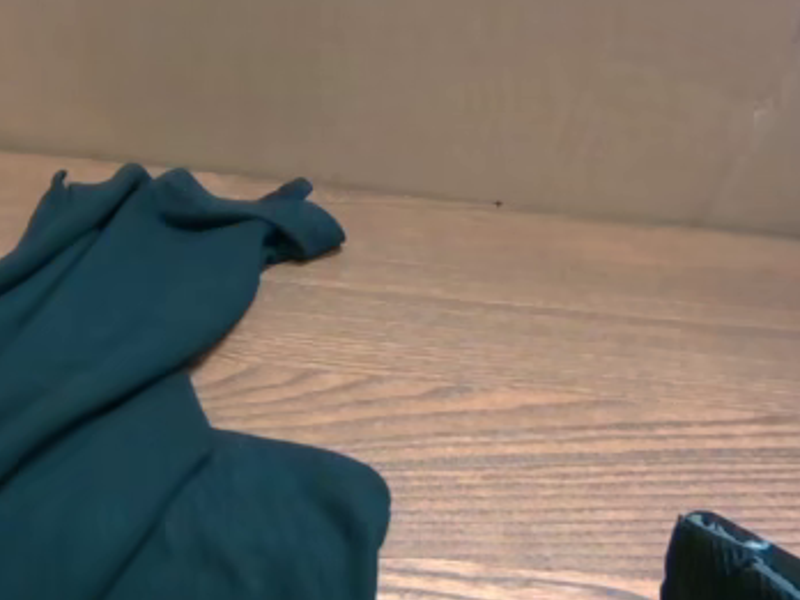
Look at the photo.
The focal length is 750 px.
Input: Compute the distance along the gripper's forward axis from the finger tips to the black garment located at (171, 539). (Unit: inches) Reply in plain English.
Output: 5.6 in from the fingertips.
Input: gripper to the black garment located at (171, 539): go left or go right? Reply in plain English.
Output: It's left for the black garment located at (171, 539).
